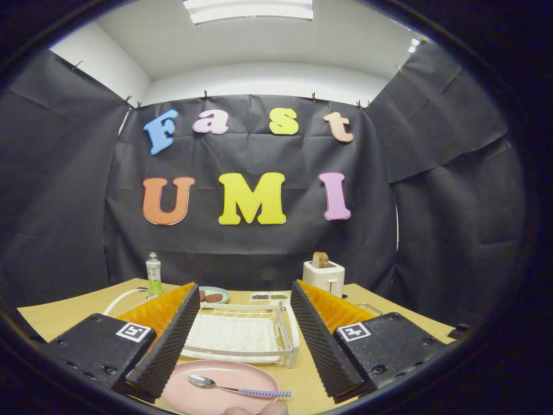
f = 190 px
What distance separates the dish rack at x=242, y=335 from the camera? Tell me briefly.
I'd estimate 14 inches.
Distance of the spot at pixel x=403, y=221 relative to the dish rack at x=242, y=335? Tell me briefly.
I'd say 42 inches.
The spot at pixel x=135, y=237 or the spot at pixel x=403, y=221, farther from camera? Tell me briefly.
The spot at pixel x=403, y=221 is more distant.
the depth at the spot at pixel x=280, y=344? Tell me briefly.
Estimated at 12 inches.
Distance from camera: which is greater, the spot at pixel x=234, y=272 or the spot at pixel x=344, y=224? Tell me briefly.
The spot at pixel x=344, y=224, by depth.
